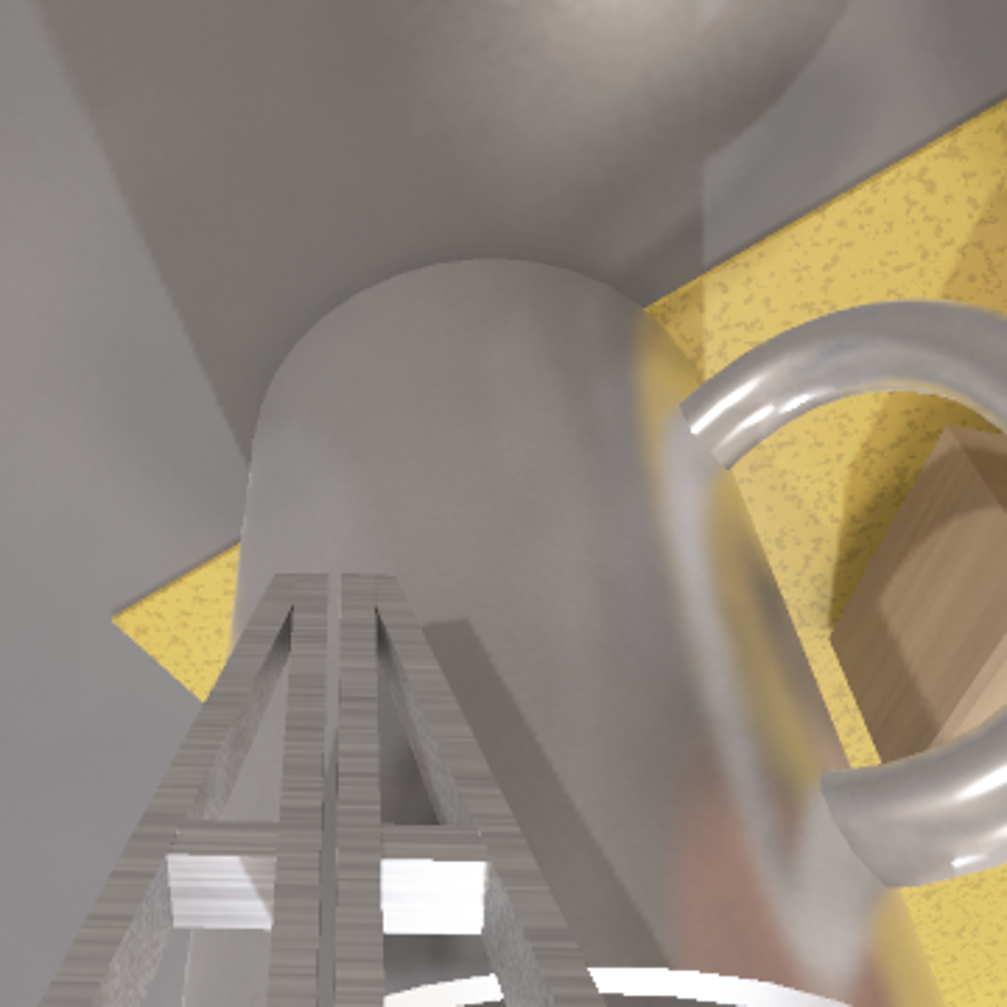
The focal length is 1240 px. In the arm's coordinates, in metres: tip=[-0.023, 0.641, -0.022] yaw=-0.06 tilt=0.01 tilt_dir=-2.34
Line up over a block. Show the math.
Block: pixel (980, 605)
Going straight down, the gripper lands at: (346, 215)
Gap right in the image ≈ 0.086 m
Gap up in the image ≈ -0.041 m
Image right, in the arm's axes = (cos(yaw), sin(yaw)) = (cos(-0.06), sin(-0.06)) = (0.998, -0.060)
Image up, in the arm's axes = (-sin(yaw), cos(yaw)) = (0.060, 0.998)
Move = gap right × image right + gap up × image up = 0.086 × (0.998, -0.060) + (-0.041) × (0.060, 0.998) = (0.083, -0.046) m
Target = tip + move = (-0.023, 0.641) + (0.083, -0.046) = (0.060, 0.595) m
Length of the move = √(0.083² + (-0.046)²) = 0.095 m
Lined up before the move (within 0.02 m)? 0.095 ≥ 0.02, so no
